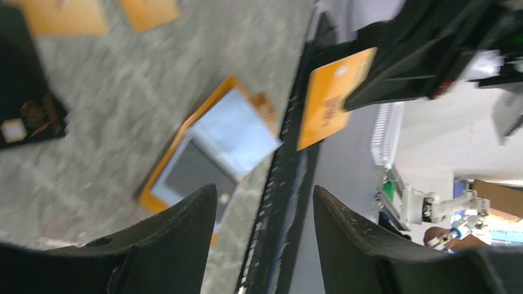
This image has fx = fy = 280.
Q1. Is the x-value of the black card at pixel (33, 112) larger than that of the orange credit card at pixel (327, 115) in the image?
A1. no

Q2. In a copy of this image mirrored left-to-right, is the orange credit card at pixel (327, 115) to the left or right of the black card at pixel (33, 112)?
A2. left

